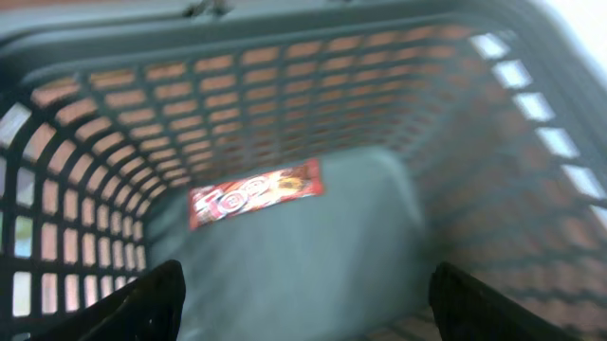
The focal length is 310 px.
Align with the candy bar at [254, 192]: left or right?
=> Left
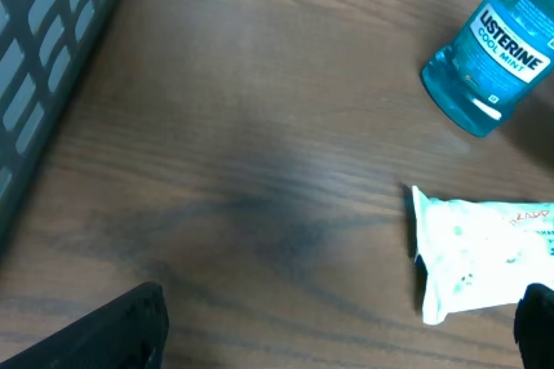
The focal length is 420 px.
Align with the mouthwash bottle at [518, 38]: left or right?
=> Right
